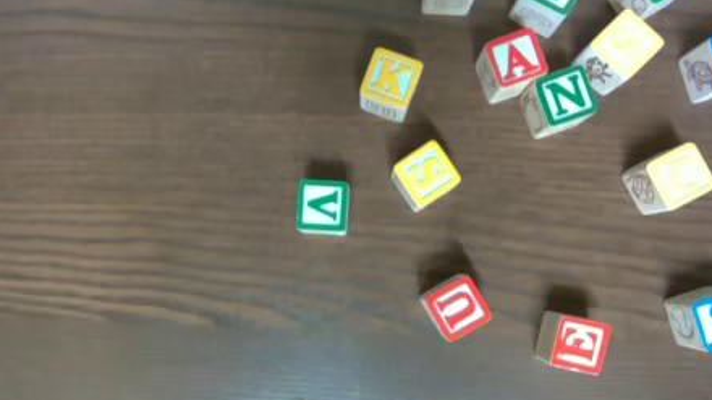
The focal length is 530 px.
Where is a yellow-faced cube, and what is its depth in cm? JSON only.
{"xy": [428, 177], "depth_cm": 31.2}
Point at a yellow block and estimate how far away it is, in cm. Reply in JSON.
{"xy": [628, 42], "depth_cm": 29.9}
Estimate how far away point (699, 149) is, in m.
0.326
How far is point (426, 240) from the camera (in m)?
0.342
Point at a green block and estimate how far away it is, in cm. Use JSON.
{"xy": [324, 200], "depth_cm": 31.7}
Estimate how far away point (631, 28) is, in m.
0.299
